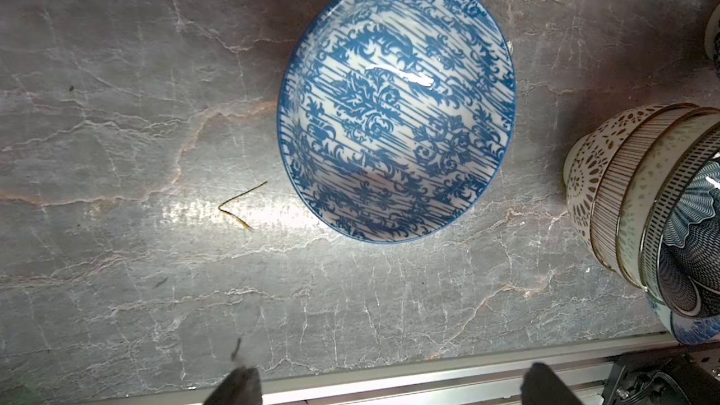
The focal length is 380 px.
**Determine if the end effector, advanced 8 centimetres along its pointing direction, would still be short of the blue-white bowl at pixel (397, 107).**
yes

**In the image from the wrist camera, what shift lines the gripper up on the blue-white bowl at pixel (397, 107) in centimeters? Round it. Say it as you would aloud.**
right zero centimetres, up two centimetres

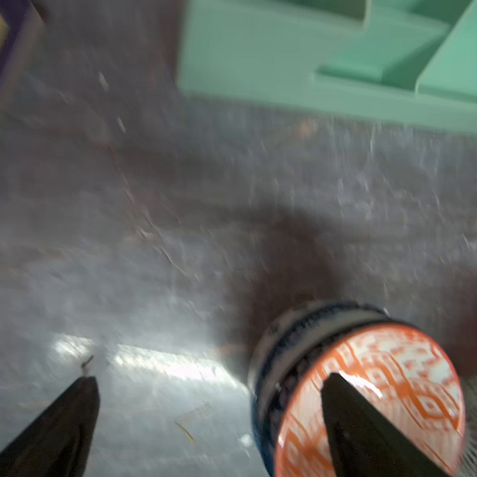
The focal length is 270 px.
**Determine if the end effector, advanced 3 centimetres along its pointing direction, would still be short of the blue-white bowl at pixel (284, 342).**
yes

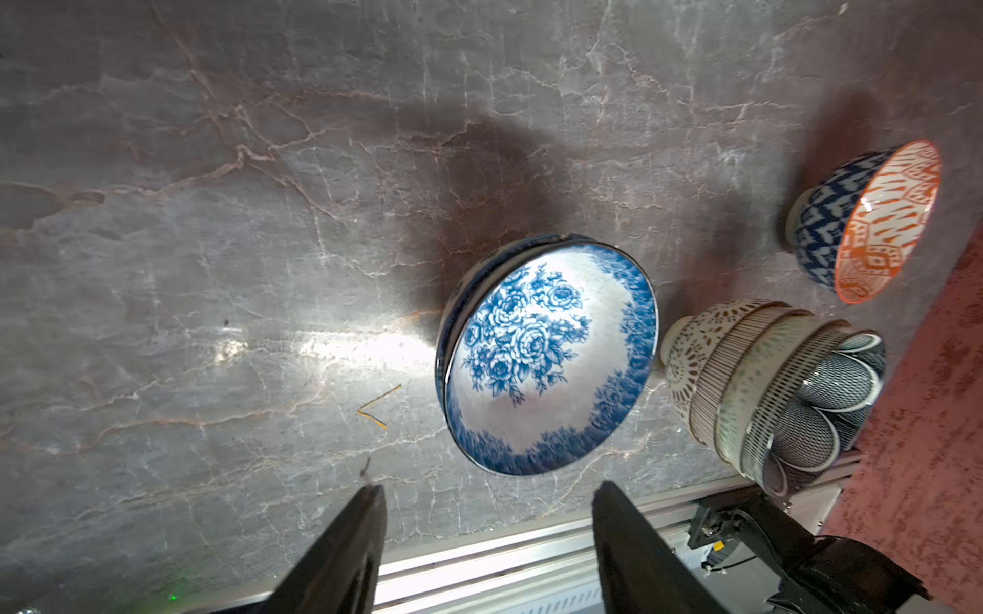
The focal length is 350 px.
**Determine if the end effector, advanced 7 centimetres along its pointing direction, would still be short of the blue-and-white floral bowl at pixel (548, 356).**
yes

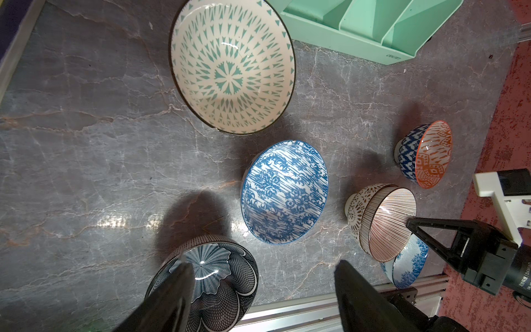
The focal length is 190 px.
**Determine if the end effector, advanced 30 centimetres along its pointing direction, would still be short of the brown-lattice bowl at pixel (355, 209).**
no

